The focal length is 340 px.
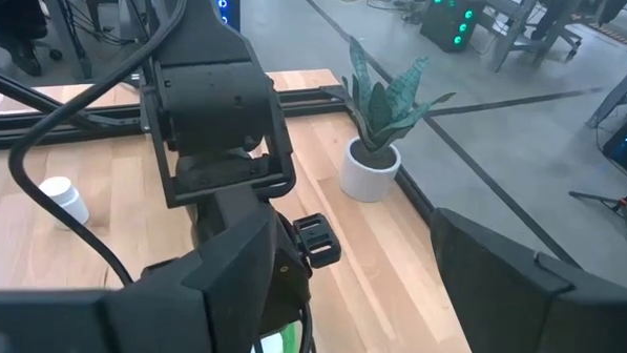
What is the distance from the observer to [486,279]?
7.5cm

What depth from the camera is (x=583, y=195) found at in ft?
6.539

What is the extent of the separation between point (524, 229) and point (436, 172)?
0.547 meters

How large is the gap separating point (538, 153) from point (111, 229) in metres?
2.575

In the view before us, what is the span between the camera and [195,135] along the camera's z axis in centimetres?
20.5

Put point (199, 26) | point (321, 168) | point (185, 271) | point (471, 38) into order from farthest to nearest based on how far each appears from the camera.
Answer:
point (471, 38)
point (321, 168)
point (199, 26)
point (185, 271)

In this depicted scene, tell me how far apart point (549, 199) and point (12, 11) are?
10.309ft

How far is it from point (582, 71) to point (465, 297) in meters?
4.366

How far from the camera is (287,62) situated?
8.724 feet

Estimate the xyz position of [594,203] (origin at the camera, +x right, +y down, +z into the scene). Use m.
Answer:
(1.699, 0.162, 2.003)

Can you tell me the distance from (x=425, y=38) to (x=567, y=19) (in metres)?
1.291

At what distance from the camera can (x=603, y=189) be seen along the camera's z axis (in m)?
2.104

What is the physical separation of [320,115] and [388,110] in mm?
276

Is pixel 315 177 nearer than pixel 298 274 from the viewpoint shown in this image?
No

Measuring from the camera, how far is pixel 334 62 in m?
2.767

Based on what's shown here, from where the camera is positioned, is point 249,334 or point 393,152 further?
point 393,152

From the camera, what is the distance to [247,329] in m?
0.083

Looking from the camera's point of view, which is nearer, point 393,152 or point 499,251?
point 499,251

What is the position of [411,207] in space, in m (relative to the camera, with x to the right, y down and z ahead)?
(0.174, 0.055, 0.606)

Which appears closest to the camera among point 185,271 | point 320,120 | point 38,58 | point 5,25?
point 185,271

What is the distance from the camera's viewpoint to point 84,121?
1.943 ft

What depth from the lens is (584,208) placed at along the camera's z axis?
1961 millimetres

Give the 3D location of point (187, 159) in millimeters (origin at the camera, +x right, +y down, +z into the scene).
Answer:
(-80, -11, 217)
